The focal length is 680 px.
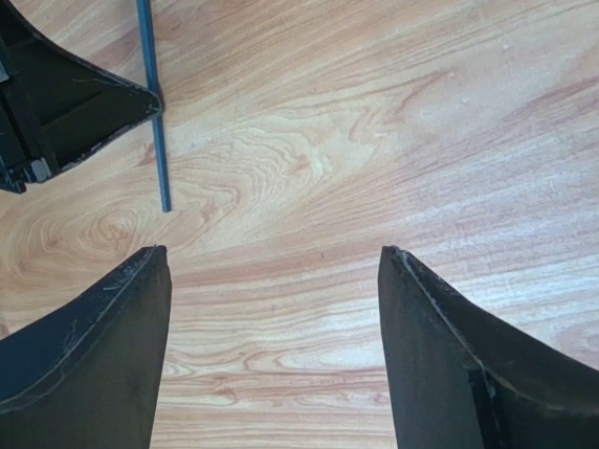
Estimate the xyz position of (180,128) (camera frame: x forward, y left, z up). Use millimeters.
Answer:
(367, 66, 53)

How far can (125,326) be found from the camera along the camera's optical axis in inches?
4.18

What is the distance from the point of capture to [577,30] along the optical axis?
232 mm

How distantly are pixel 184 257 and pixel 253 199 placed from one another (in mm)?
70

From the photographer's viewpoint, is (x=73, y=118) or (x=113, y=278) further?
(x=73, y=118)

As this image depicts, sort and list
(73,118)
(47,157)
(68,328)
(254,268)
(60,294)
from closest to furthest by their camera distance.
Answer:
(68,328) → (47,157) → (73,118) → (254,268) → (60,294)

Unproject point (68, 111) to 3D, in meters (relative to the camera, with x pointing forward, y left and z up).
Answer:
(0.321, 0.112, 0.055)

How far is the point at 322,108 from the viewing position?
30.7 centimetres

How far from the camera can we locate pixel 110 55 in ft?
1.281

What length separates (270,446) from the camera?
0.381 m

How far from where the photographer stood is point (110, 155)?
16.23 inches

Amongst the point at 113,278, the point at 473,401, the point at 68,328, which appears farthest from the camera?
the point at 113,278

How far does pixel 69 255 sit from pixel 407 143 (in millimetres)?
281

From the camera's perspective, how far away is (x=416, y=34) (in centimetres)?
27.0

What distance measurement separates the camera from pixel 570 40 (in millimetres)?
235

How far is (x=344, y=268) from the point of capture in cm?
32.1

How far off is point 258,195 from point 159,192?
0.253 feet

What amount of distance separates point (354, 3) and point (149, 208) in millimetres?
183

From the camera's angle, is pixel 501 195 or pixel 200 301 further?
pixel 200 301

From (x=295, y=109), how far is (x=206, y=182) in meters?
0.076

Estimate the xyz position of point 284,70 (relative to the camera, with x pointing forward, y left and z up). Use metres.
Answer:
(0.315, 0.007, 0.073)

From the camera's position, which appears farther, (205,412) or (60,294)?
(60,294)

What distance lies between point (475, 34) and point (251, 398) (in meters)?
0.231
